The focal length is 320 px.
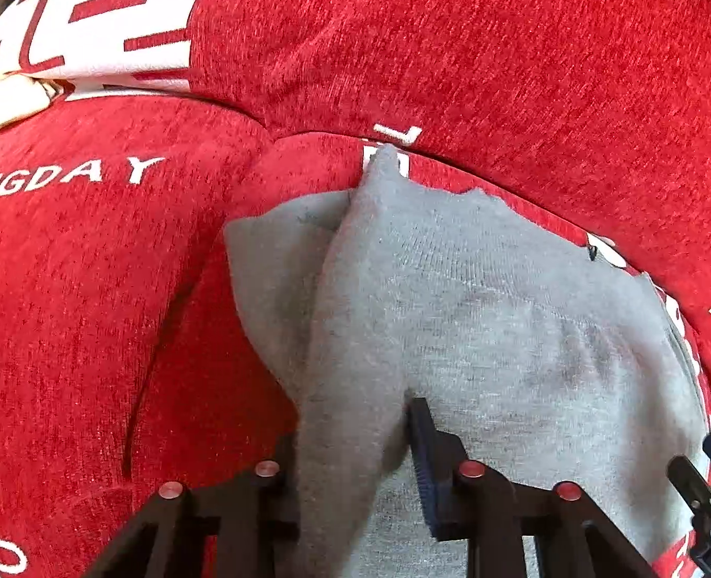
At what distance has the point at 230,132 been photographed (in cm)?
22.2

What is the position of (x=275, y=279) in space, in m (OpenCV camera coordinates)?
(-0.036, -0.005, 0.142)

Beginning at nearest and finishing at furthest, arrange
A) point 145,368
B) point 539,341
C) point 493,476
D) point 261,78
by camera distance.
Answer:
point 493,476 < point 145,368 < point 539,341 < point 261,78

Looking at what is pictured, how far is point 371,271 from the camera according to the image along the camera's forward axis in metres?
0.14

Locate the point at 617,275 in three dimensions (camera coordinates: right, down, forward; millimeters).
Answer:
(244, -20, 230)

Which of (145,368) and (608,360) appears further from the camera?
(608,360)

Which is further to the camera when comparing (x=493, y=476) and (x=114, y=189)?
(x=114, y=189)

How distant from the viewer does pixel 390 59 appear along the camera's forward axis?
0.547 feet

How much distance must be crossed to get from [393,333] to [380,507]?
0.07m

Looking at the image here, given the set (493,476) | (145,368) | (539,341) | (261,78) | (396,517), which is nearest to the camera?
(493,476)

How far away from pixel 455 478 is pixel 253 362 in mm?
105

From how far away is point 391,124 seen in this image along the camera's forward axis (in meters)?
0.22

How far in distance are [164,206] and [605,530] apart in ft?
0.78

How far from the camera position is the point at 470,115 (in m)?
0.19

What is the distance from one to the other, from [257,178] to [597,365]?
25.6 centimetres

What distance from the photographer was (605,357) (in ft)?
0.51

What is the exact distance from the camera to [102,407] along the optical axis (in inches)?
4.19

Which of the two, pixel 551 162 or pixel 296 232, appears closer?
pixel 296 232

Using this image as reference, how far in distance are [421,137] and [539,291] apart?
0.14 metres

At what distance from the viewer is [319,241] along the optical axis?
156 millimetres

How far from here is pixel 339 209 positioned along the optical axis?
6.77 inches

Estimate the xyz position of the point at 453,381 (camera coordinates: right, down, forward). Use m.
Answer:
(0.041, 0.039, 0.127)

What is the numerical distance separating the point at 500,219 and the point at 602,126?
112 mm
